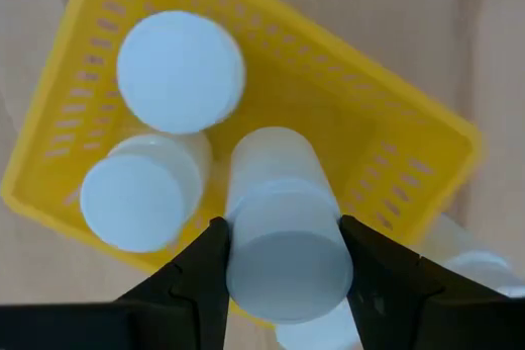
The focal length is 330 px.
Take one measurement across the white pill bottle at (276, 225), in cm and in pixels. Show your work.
Real size ≈ 2.9 cm
Edge pixels: (232, 227), (337, 224)
Size in the image = √((337 - 232)² + (227 - 224)²) = 105 px
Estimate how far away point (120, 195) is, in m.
0.112
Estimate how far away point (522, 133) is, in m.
0.187
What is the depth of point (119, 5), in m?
0.135
